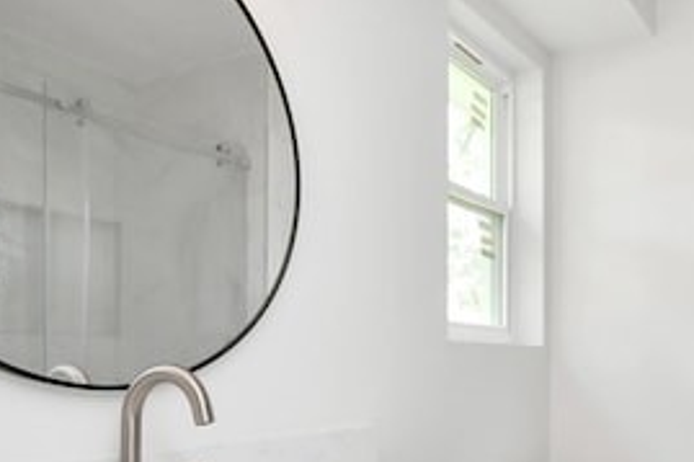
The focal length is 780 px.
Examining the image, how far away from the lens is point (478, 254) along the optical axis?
2.54 m

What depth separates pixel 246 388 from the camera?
4.87 feet

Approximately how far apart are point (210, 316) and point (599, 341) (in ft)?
5.04

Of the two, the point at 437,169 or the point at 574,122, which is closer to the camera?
the point at 437,169

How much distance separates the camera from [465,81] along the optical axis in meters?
2.59

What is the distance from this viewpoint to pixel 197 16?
4.93ft

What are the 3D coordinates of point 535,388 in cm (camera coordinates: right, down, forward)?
(63, 52, 250)

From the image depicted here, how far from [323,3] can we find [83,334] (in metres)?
0.90

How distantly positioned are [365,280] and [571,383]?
3.66ft

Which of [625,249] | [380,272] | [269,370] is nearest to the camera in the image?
[269,370]

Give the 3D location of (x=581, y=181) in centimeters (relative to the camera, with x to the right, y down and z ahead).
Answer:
(81, -17, 263)

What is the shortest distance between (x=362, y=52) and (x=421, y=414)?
34.2 inches

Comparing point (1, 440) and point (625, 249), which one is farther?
point (625, 249)

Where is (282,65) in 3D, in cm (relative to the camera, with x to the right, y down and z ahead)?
(-11, -32, 166)

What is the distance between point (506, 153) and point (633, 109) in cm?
45

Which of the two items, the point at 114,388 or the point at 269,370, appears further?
the point at 269,370

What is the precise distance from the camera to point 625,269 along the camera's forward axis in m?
2.48

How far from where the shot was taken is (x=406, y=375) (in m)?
1.88

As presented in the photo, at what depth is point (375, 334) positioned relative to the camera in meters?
1.80

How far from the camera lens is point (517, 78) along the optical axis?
2768 mm

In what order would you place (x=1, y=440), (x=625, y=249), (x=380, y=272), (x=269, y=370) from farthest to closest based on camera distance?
(x=625, y=249) > (x=380, y=272) > (x=269, y=370) > (x=1, y=440)

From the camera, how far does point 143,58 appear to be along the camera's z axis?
142cm

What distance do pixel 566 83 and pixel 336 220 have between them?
1368mm
